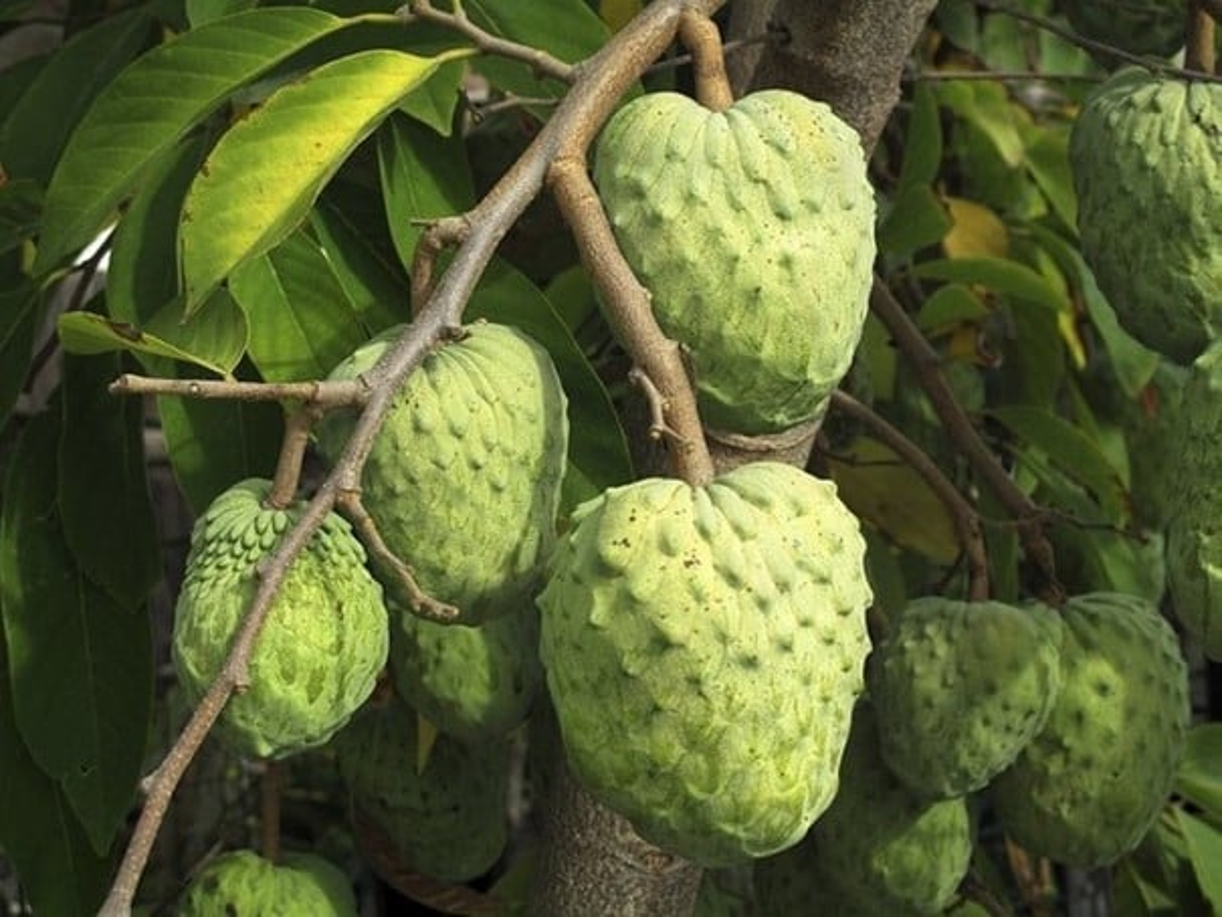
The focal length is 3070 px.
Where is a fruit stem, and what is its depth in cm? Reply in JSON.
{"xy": [705, 59], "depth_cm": 96.7}
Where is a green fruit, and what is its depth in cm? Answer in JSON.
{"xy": [709, 657], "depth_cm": 87.3}
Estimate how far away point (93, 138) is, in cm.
106.7
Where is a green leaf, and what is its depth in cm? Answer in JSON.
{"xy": [285, 160], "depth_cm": 98.2}
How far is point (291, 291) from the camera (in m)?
1.109
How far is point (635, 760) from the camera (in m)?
0.888
